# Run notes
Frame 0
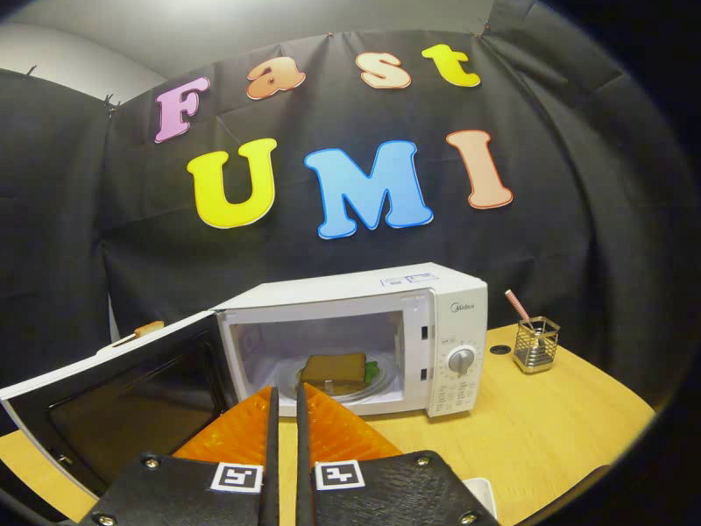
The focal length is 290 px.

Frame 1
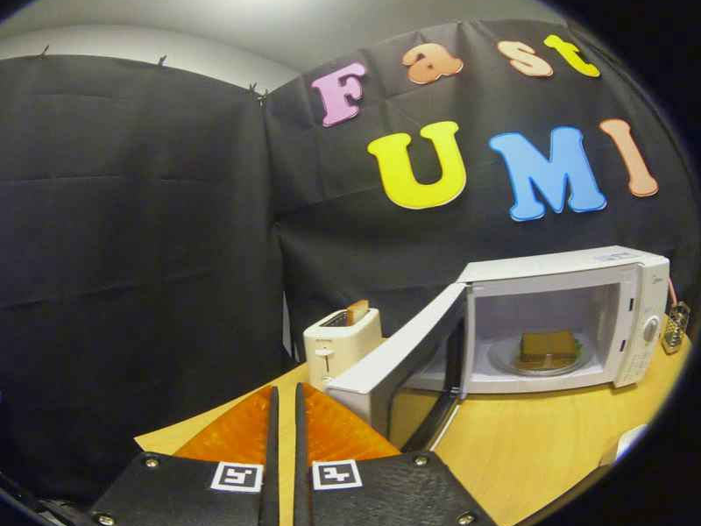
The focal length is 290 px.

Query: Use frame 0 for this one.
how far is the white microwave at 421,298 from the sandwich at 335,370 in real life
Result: 0.236 m.
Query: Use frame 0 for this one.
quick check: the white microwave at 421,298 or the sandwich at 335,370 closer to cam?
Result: The white microwave.
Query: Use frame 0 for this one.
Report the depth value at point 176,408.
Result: 0.256 m.
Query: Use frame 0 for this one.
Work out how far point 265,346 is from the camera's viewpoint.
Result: 0.599 m.
